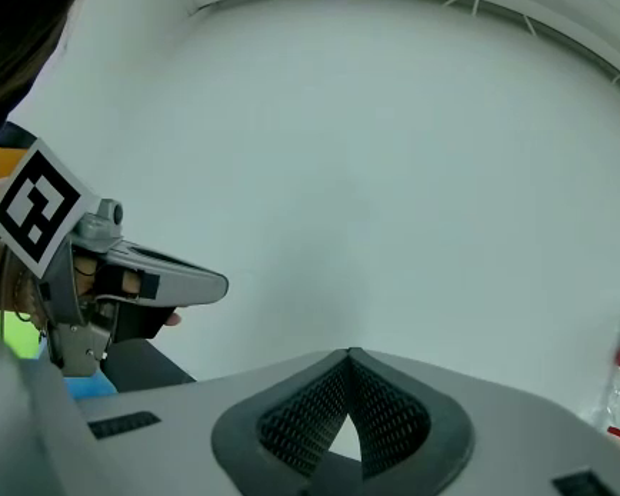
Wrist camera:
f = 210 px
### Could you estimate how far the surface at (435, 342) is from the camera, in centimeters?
42.8

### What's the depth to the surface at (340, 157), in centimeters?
59.9

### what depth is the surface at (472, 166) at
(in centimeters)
48.9

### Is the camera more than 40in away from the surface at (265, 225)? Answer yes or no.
No

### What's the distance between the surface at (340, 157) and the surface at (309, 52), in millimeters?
644

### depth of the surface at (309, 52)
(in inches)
30.5

